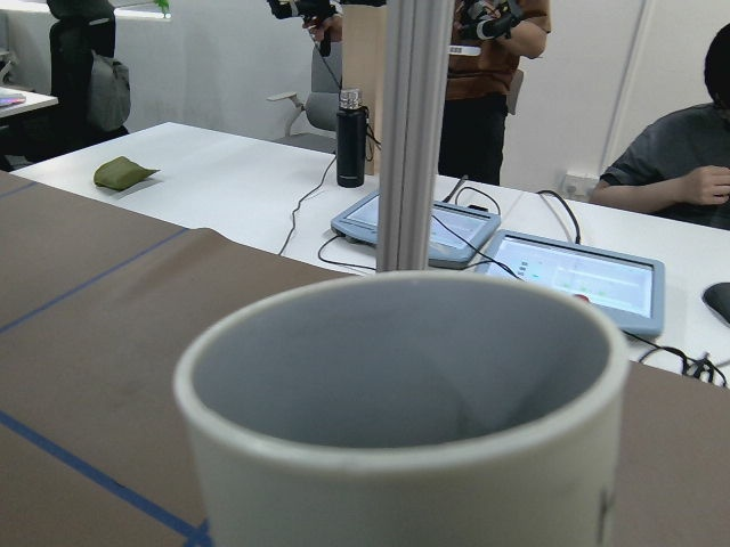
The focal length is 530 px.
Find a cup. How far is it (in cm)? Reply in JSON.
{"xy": [404, 409], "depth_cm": 14.6}
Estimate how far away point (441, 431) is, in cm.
14.6
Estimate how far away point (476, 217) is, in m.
1.088
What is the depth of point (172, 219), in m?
1.141
